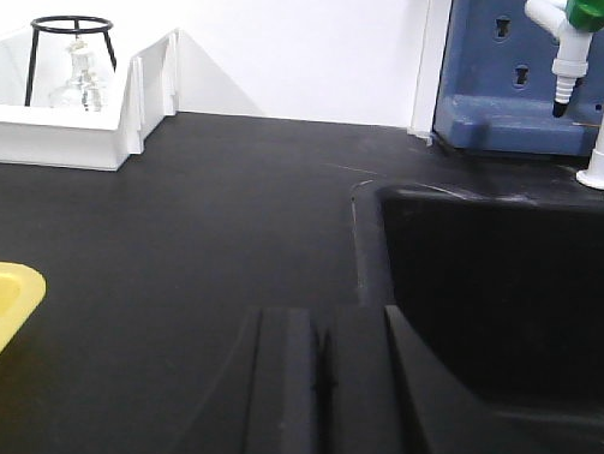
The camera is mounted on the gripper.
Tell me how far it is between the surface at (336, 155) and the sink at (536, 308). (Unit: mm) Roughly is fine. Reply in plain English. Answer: It's about 275 mm.
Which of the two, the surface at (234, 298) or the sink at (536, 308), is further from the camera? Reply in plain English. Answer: the sink at (536, 308)
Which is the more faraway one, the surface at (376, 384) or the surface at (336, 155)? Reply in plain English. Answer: The surface at (336, 155) is further.
